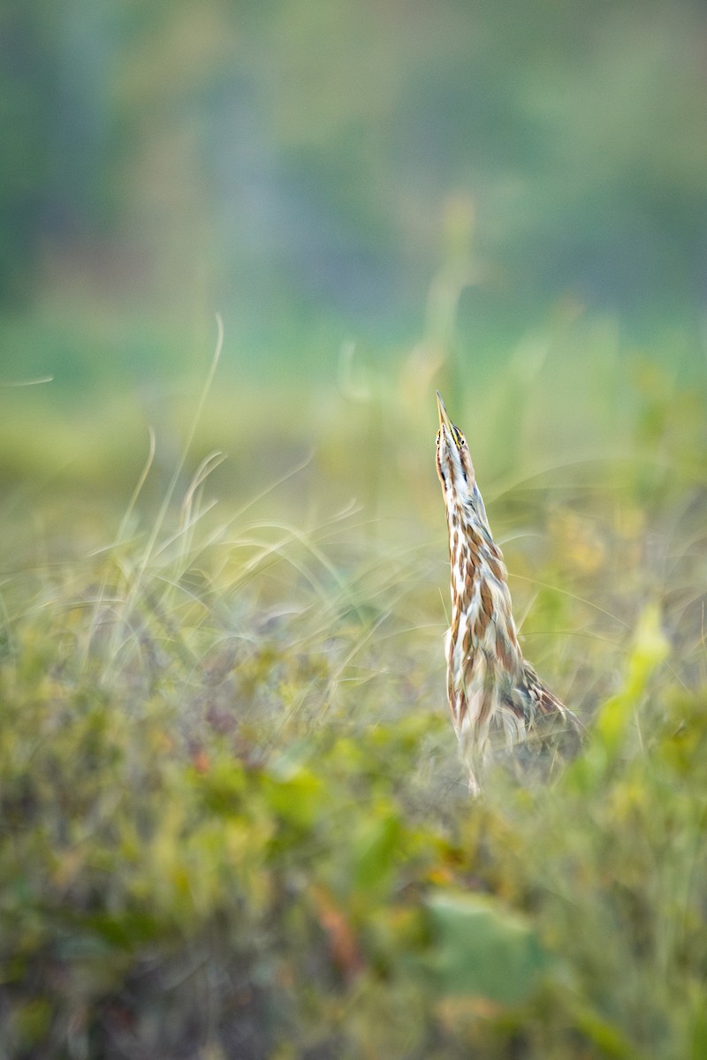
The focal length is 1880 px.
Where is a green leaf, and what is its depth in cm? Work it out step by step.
Pixel: (482, 949)
Opposite edges: (426, 908), (535, 986)
Span in pixels = √((535 − 426)² + (986 − 908)²) = 134 px
Actual span ≈ 12.0 cm
Distance from the camera = focal length × actual span / span in pixels = 1880 × 12.0 / 134 = 168.4 cm
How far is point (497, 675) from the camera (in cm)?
220.9
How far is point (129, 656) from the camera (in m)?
2.398
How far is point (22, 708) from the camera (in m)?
2.081
